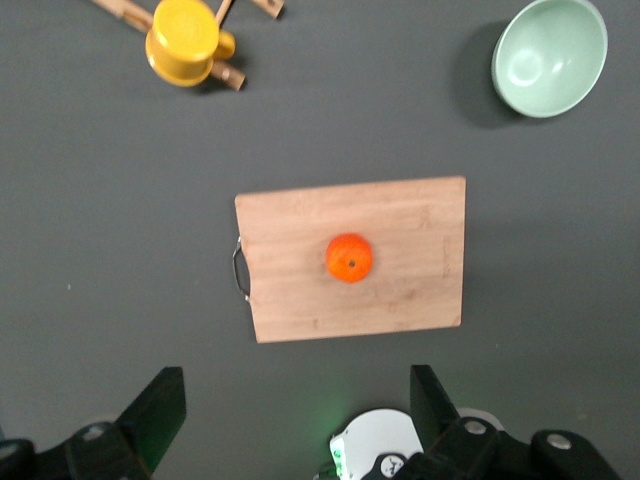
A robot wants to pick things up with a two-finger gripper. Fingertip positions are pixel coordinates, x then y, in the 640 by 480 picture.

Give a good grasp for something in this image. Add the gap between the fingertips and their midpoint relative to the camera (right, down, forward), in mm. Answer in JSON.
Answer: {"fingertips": [[319, 263], [377, 249]], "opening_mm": 85, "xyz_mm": [36, 17, 551]}

